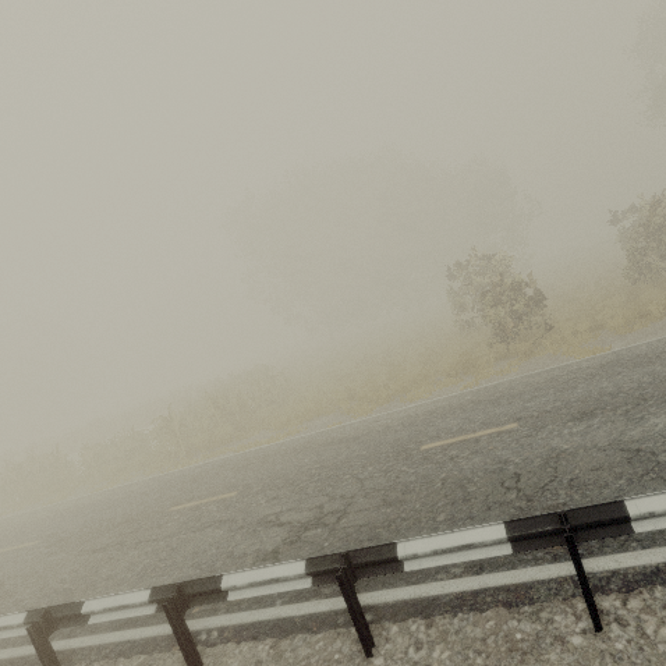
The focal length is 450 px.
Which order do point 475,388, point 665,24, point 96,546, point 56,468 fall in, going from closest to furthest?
point 96,546, point 475,388, point 56,468, point 665,24

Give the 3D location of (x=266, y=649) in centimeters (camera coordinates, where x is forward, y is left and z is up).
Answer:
(472, 67, -334)

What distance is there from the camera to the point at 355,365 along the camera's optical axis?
23220 mm

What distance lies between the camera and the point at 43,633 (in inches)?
220

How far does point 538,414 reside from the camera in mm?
7473

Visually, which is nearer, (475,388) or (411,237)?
(475,388)

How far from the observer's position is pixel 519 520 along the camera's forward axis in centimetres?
376

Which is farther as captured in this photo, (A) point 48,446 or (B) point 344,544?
(A) point 48,446

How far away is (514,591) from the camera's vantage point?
400 cm

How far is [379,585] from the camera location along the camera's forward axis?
189 inches

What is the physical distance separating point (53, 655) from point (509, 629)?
5338 millimetres

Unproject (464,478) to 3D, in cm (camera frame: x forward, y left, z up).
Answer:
(626, -194, -211)

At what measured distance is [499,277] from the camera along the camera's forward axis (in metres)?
14.5

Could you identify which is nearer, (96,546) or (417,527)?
(417,527)

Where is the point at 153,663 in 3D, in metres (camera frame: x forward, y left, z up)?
(5.30, 2.03, -3.82)

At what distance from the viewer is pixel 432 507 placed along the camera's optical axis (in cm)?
585

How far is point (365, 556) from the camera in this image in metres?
4.25

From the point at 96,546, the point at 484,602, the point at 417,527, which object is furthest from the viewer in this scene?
the point at 96,546

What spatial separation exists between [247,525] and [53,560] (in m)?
4.96

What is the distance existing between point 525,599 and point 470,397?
654cm

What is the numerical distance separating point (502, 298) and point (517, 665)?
42.2ft
